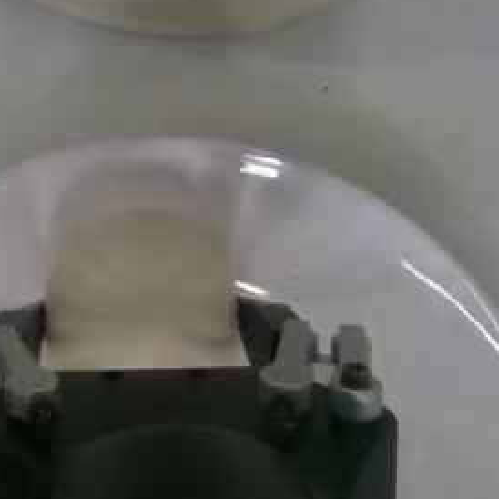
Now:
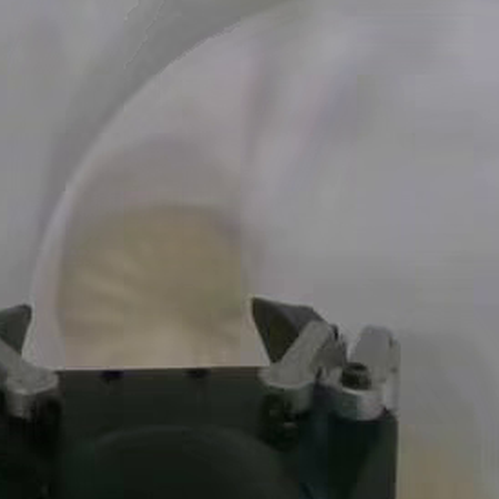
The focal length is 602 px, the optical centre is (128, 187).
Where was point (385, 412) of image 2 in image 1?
on the gripper
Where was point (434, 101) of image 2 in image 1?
hidden
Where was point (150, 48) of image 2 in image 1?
out of view
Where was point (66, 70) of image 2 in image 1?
out of view
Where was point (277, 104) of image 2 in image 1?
[27, 267]
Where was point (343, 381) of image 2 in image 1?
on the gripper
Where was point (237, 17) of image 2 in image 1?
out of view
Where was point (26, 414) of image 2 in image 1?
on the gripper
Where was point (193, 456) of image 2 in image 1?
on the gripper
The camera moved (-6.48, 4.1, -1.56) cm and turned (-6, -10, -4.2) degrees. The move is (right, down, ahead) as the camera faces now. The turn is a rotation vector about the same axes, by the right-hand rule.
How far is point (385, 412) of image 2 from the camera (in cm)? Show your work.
Match in image 1: it moves with the camera, so can't triangulate
Estimated depth ≈ 15.4 cm
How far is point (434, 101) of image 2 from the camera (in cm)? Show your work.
Match in image 1: hidden, so can't triangulate
Estimated depth ≈ 26.1 cm
